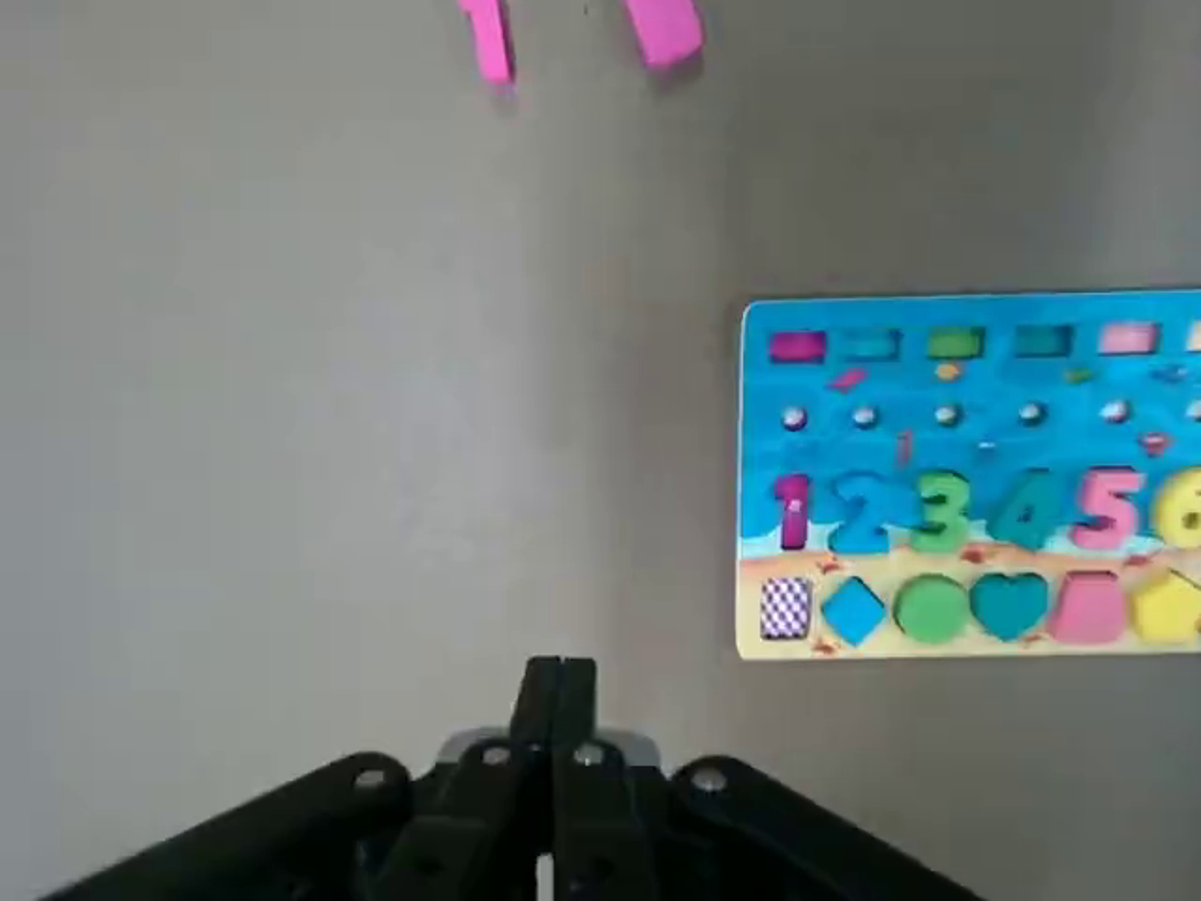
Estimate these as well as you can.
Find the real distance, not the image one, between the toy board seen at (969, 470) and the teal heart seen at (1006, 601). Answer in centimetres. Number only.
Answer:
7.1
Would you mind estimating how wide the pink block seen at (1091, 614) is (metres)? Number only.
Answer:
0.033
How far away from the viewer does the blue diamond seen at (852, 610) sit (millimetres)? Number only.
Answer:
358
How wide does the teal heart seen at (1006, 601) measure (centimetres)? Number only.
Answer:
3.6
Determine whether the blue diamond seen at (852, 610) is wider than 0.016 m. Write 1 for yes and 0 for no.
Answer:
1
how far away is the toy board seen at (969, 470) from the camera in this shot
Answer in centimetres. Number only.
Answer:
33.8
